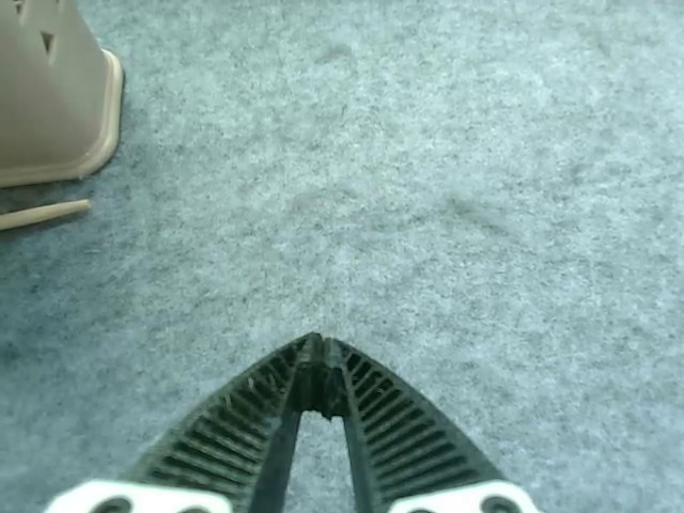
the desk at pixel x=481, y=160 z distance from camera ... 7.8 inches
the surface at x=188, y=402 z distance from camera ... 6.1 inches
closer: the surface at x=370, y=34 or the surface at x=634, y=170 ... the surface at x=634, y=170
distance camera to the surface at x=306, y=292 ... 6.8 inches
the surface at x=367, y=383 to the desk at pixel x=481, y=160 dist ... 4.8 inches
